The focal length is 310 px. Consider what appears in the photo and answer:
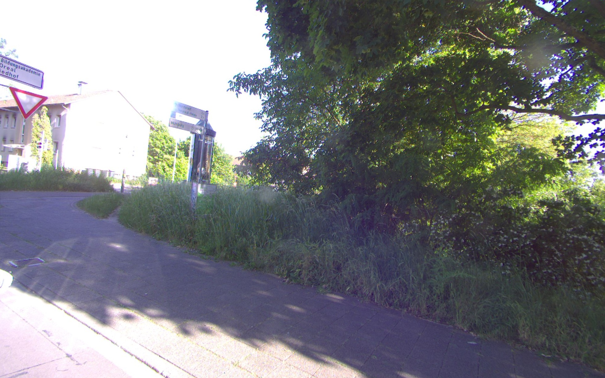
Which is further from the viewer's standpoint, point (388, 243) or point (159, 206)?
point (159, 206)

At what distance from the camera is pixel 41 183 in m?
12.5

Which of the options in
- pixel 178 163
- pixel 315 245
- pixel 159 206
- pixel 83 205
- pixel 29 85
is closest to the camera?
pixel 315 245

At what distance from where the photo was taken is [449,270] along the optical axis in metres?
4.89

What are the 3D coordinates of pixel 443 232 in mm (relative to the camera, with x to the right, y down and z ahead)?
(2998, 729, 6674)

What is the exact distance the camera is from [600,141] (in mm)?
6296

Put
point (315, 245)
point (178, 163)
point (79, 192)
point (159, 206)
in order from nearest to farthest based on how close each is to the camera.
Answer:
point (315, 245)
point (159, 206)
point (79, 192)
point (178, 163)

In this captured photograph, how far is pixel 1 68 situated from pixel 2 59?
8.3 inches

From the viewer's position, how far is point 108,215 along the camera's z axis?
9.00m

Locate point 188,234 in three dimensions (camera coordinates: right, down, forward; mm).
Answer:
(-2494, 771, 6744)

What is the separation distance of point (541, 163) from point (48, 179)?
17944mm

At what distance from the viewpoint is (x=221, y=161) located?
45.2 m

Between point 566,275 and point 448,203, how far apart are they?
2.43 m

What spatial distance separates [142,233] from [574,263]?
890cm

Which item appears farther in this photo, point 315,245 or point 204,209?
point 204,209

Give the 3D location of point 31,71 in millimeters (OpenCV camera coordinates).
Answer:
(-7486, -3315, 8527)

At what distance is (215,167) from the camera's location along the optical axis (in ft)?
147

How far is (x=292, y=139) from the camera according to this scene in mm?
9849

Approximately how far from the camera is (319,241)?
6.33 meters

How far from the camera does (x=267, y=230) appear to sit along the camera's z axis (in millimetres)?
6934

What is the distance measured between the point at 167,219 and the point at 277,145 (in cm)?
458

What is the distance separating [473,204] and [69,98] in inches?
1753

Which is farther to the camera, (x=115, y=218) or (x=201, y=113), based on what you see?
(x=115, y=218)
